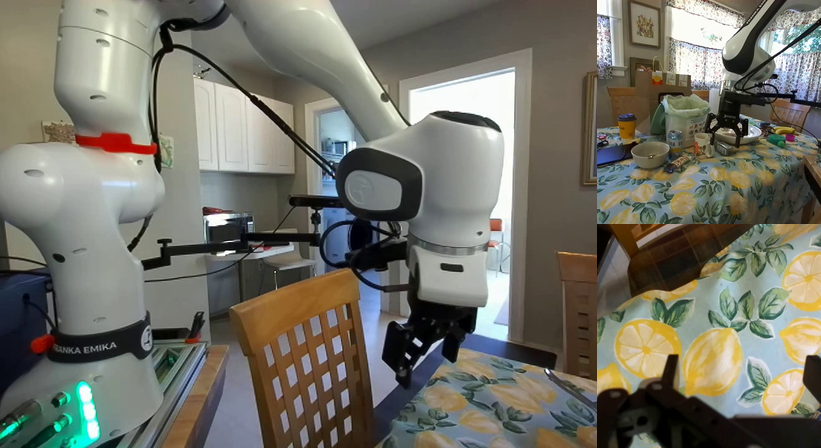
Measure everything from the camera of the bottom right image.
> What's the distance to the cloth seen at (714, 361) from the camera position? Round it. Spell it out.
Thirty-one centimetres.
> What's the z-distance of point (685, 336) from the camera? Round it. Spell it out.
Thirty centimetres.
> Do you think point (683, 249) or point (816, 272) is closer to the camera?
Point (816, 272).
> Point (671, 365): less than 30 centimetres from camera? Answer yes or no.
Yes.
